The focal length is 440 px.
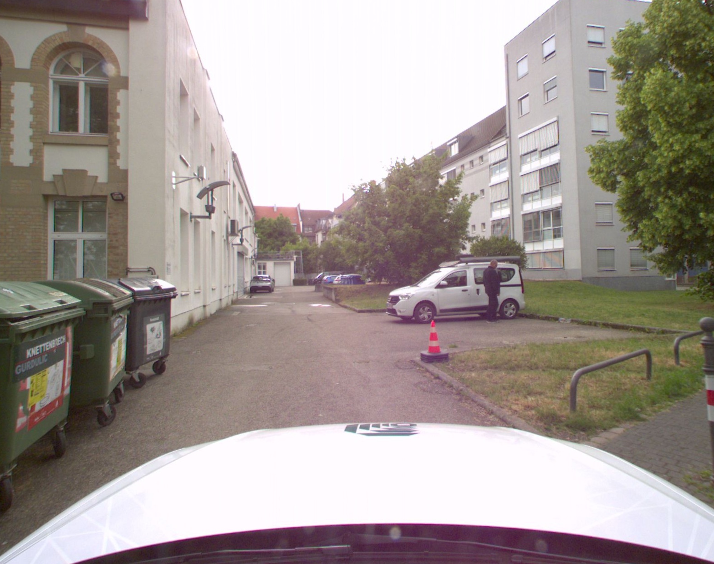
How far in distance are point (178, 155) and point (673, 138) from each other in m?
14.2

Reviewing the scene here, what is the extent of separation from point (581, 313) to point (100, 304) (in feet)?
43.2

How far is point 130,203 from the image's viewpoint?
10113mm

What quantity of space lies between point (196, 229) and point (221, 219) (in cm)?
525

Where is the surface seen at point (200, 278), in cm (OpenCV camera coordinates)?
(-518, -13, 1497)

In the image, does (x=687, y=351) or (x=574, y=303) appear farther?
(x=574, y=303)

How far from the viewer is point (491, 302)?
1246cm

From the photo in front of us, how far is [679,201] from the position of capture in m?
12.9

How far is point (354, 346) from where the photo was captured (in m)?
8.84

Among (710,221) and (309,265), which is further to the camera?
(309,265)

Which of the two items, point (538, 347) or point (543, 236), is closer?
point (538, 347)

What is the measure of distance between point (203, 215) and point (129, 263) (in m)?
5.58

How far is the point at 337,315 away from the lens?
691 inches

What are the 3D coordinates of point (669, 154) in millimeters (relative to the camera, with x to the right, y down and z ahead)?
(9595, -3855, 12937)

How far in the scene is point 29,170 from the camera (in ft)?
32.4

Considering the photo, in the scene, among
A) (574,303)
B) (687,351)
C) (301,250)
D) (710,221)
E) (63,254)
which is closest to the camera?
(687,351)

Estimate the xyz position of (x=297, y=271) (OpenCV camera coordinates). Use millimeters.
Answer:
(-10540, -1947, 79086)

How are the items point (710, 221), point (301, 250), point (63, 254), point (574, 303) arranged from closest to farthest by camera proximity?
1. point (63, 254)
2. point (710, 221)
3. point (574, 303)
4. point (301, 250)

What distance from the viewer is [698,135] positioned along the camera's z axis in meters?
12.5

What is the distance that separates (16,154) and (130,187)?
242 centimetres

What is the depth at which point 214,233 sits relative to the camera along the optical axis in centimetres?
1813

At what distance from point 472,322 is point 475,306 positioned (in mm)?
631

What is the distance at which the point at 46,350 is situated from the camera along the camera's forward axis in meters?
3.40
